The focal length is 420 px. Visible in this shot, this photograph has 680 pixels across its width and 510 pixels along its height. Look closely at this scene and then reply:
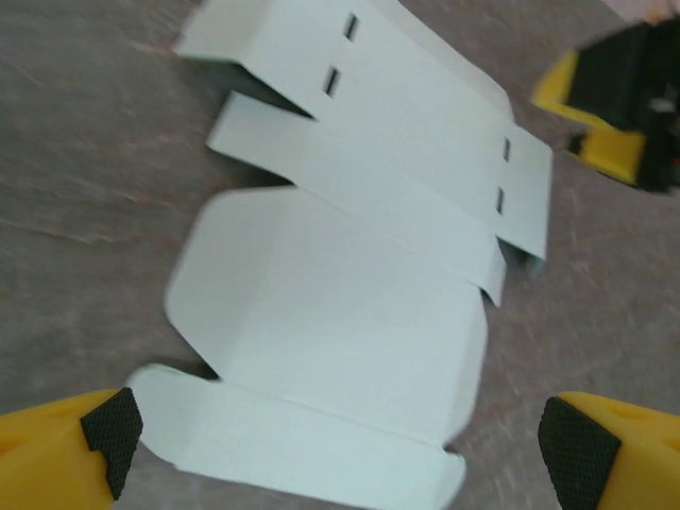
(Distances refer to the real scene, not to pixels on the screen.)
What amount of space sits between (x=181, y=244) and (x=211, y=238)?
1.5 cm

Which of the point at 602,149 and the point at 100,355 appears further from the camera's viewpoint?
the point at 602,149

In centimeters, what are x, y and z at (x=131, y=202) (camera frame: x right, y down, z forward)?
(-9.4, -2.5, 19.3)

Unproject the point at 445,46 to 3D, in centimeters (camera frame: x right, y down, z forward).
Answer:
(8.7, -16.5, 32.7)

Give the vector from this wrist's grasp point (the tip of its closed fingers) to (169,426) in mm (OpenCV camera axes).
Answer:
(-73, 40, 87)

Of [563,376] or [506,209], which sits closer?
[506,209]

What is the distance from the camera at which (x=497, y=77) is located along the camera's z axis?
372 mm

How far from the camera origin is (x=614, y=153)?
1.120 feet

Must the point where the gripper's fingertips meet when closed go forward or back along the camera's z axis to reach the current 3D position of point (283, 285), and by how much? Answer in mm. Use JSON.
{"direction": "forward", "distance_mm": 116}

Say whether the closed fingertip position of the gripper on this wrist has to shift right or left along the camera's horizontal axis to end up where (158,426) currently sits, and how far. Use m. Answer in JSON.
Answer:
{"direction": "left", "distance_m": 0.077}

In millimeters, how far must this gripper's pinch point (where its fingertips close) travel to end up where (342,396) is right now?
138

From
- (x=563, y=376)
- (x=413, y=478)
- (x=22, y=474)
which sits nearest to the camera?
(x=22, y=474)

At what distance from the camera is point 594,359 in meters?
0.368

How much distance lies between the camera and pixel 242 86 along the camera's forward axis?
235 mm

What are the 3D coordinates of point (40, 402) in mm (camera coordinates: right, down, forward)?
(-115, 57, 162)

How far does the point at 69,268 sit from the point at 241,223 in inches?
3.01

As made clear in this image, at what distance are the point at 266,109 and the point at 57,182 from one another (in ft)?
0.344

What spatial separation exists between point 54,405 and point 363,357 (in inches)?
6.54

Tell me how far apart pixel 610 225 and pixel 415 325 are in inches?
12.23

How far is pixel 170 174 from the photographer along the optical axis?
205 mm

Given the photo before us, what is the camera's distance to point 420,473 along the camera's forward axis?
9.52 inches

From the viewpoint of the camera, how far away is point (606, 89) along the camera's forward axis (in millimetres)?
249

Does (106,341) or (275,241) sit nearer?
(106,341)

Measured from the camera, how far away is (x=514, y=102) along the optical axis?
0.381 m

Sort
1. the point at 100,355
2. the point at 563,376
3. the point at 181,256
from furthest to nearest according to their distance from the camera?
the point at 563,376 → the point at 181,256 → the point at 100,355

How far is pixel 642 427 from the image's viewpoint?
7.1 cm

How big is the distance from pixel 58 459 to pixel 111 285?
0.126 meters
